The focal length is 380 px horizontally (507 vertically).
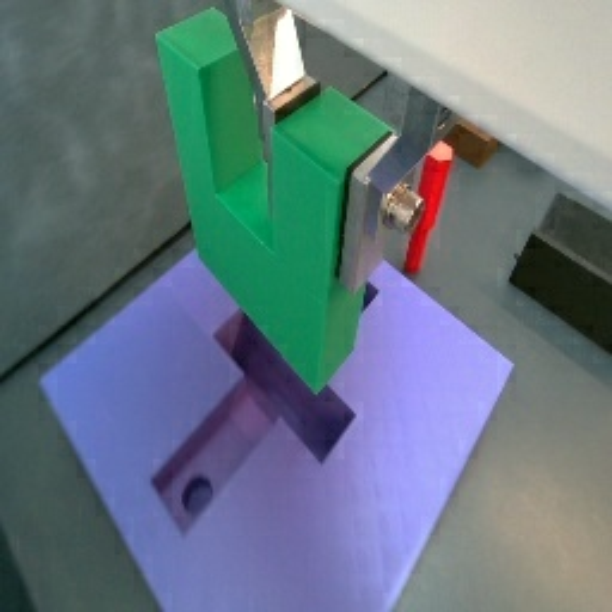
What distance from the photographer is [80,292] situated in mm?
338

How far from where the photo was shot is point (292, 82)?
0.442 ft

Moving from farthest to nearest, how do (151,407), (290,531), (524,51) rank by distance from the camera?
(151,407), (290,531), (524,51)

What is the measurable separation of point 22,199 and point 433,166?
0.343 m

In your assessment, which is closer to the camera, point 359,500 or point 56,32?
point 359,500

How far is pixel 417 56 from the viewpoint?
0.231 ft

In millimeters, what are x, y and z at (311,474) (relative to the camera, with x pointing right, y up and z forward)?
(8, -74, 221)

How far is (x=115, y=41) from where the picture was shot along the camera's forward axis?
355mm

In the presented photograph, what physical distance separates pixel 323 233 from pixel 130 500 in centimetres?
16.7

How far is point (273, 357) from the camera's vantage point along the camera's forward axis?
0.970ft

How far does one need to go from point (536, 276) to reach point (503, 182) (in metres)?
0.137

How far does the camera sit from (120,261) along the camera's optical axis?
1.170ft

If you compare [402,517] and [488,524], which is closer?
[402,517]

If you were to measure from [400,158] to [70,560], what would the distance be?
0.276m

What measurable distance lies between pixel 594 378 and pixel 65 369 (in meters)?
0.415

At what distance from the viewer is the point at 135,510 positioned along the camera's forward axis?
0.689ft

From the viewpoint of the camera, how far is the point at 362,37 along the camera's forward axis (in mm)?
77

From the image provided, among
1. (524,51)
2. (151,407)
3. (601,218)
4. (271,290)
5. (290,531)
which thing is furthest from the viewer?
(601,218)

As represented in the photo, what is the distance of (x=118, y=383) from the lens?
0.816 ft

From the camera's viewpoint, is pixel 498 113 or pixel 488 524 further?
pixel 488 524

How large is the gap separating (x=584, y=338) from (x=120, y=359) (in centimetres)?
39.0

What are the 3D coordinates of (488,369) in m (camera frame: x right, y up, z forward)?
(0.131, -0.031, 0.256)

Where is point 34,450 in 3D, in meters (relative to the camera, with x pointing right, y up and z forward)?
(-0.200, -0.081, 0.281)
